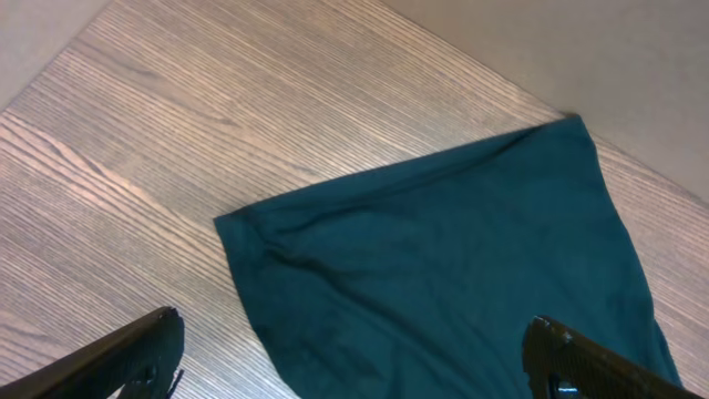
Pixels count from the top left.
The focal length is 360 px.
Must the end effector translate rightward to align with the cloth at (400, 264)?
yep
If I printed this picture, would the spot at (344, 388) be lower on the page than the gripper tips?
Yep.
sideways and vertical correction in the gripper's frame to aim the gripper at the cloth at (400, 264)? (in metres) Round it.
Go 0.05 meters to the right and 0.18 meters down.
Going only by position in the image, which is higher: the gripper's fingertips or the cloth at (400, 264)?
The cloth at (400, 264) is higher in the image.
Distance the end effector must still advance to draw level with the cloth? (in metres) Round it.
Roughly 0.27 meters ahead of the tips.
